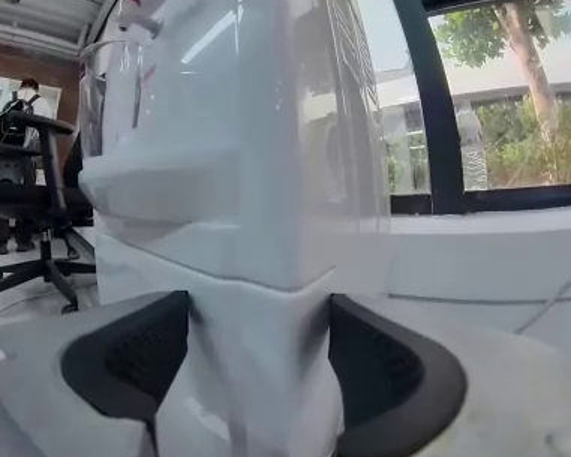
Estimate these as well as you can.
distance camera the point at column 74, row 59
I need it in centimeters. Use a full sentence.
The depth at the point at column 74, row 59 is 177.7 cm.
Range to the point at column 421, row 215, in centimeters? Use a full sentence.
The photo places the point at column 421, row 215 at a depth of 52.8 cm.
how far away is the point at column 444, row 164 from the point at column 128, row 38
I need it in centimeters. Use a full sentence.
Measured in 3D, the distance from the point at column 128, row 38 to the point at column 444, row 164 is 64.0 cm.
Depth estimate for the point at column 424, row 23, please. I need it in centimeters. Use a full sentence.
Seen from the camera, the point at column 424, row 23 lies at a depth of 41.6 cm.
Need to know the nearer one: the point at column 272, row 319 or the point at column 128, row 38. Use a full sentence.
Of the point at column 272, row 319 and the point at column 128, row 38, the shallower in depth is the point at column 272, row 319.
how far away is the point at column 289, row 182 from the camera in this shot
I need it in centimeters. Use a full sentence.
The point at column 289, row 182 appears at a camera distance of 7.9 cm.
